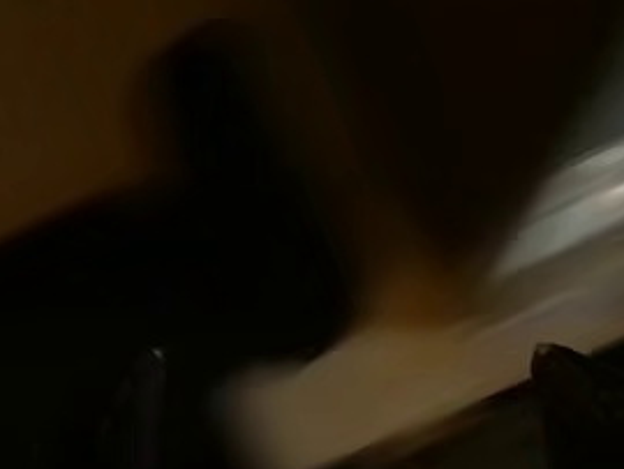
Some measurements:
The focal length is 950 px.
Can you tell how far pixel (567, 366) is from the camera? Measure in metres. Roughly 0.102 metres.
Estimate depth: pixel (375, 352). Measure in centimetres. I'd estimate 48.1 centimetres.
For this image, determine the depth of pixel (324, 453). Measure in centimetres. I'd say 46.7 centimetres.
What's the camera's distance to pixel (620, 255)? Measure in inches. It's roughly 19.1 inches from the lens.
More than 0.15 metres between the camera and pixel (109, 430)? nope
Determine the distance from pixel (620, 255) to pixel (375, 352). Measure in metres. approx 0.135 metres
